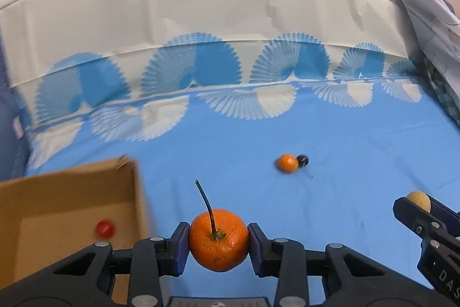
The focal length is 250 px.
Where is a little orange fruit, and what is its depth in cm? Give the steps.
Position in the image: (218, 234)
Endpoints: (191, 224), (248, 231)
Span in the image = sqrt((248 - 191)**2 + (231 - 224)**2) = 57 px
Actual span ~ 3.1 cm
Depth = focal length * actual span / span in the image = 250 * 3.1 / 57 = 13.6 cm
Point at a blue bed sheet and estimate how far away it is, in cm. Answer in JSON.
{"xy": [387, 148], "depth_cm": 53.5}
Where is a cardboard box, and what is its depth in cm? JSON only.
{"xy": [36, 220], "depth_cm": 36.9}
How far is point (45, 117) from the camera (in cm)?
54.0
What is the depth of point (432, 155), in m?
0.519
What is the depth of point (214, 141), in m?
0.542
